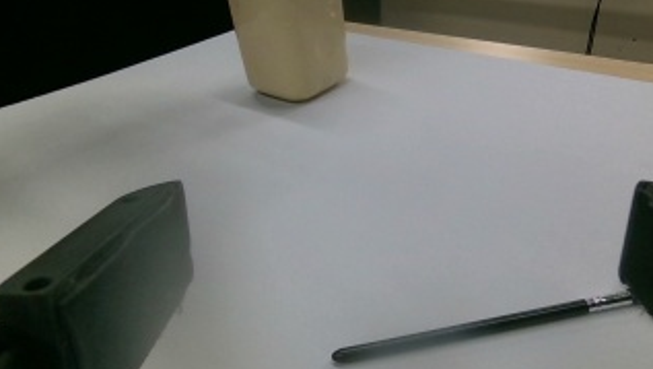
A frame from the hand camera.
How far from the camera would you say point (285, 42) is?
15.1 inches
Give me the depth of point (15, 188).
14.3 inches
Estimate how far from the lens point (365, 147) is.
13.4 inches
